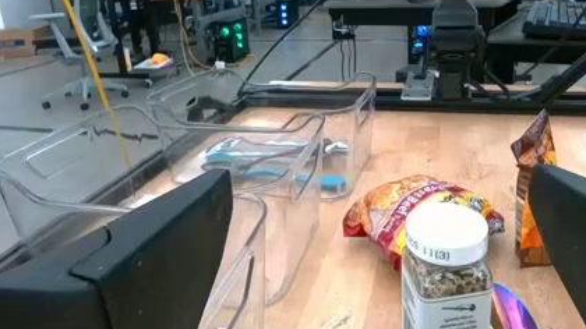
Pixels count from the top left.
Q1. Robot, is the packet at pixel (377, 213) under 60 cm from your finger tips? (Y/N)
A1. Y

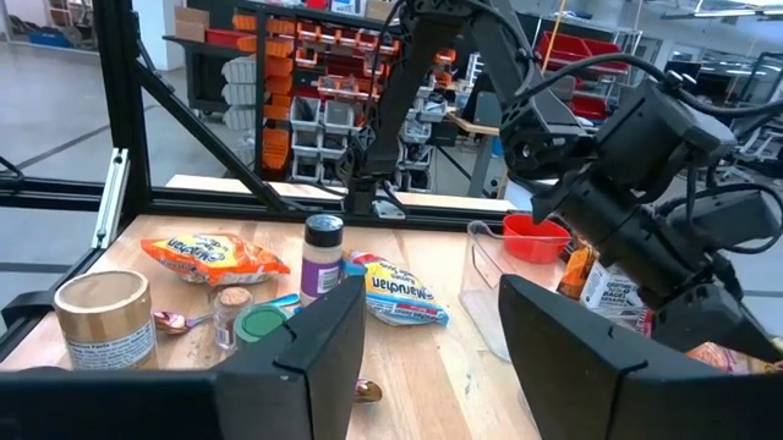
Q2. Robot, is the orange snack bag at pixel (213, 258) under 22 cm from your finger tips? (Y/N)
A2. N

